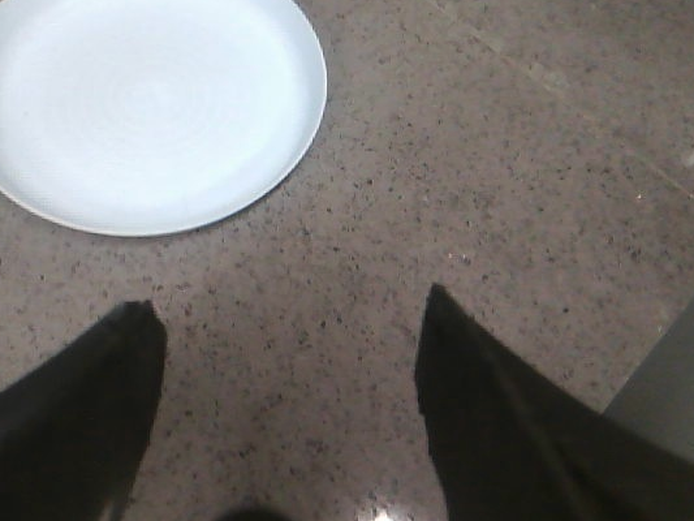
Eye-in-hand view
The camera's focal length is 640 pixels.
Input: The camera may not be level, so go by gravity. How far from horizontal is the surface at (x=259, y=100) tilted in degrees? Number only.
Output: 2
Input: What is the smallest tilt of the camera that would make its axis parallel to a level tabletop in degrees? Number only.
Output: 66
